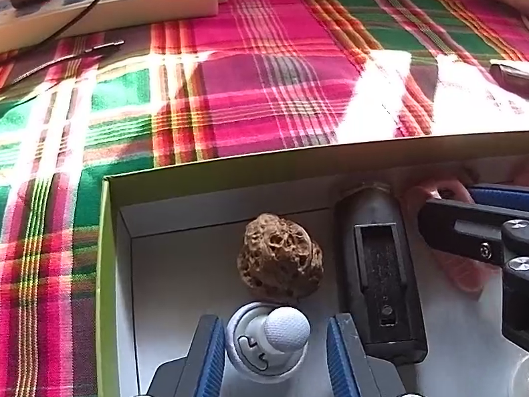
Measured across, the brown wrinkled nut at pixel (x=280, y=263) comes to 27 mm.
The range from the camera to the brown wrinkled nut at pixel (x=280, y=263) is 124 mm.
